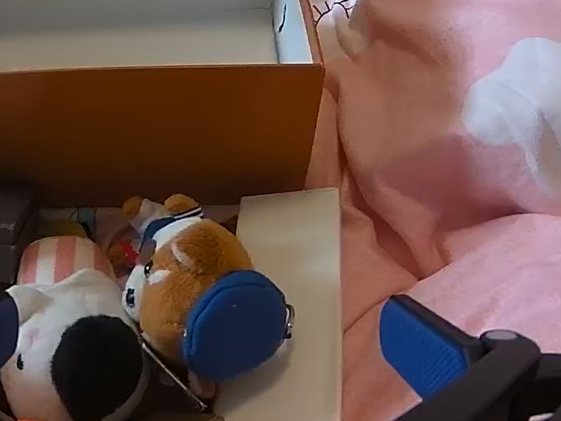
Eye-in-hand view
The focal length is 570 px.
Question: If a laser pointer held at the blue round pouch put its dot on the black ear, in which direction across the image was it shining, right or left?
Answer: left

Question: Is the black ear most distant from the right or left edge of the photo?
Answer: right

